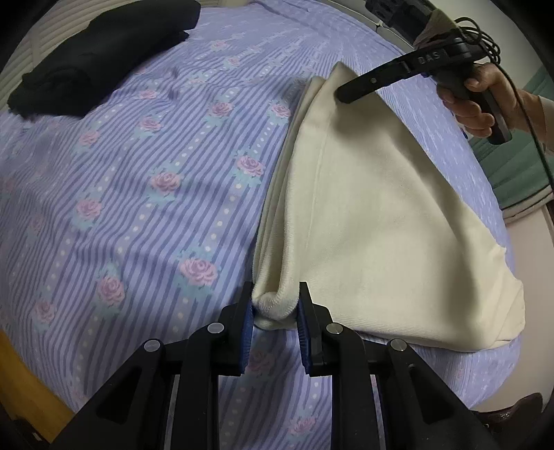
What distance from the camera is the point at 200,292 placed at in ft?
0.446

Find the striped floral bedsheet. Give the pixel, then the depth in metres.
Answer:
[138, 207], 0.142 metres

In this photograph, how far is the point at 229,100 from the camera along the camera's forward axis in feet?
0.642

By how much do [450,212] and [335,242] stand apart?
7.71 inches

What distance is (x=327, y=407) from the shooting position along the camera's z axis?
124 mm

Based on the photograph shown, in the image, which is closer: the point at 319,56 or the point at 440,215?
the point at 440,215

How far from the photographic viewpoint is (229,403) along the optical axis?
111 millimetres

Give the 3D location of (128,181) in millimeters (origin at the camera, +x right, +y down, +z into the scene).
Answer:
(-124, -44, 145)

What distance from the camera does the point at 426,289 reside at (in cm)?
17.7

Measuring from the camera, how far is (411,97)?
472 mm

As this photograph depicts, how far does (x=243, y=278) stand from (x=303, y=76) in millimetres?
308

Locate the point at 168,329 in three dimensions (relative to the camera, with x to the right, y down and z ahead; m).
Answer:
(-0.073, 0.066, 0.122)

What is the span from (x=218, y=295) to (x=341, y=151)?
161 millimetres

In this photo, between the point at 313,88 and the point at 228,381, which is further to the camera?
the point at 313,88

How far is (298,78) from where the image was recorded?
0.258 m

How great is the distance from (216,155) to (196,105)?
0.075 meters

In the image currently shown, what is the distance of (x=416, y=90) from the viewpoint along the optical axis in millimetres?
624

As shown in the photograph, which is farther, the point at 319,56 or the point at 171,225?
the point at 319,56

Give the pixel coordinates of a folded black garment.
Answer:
(97, 58)
